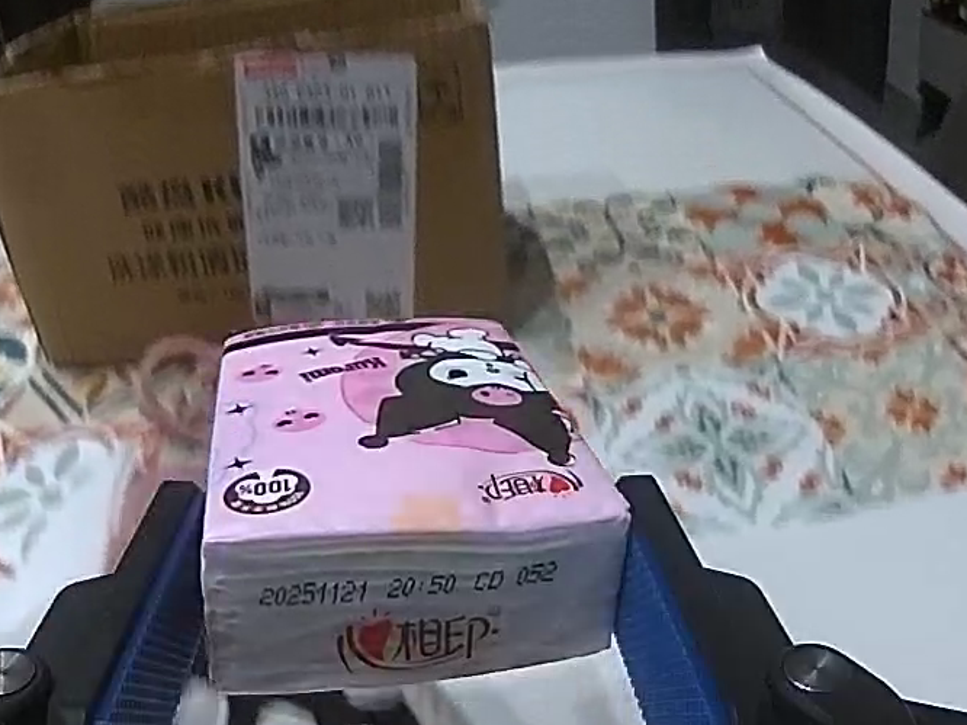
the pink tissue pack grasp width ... 0.049 meters
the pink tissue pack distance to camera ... 0.101 meters
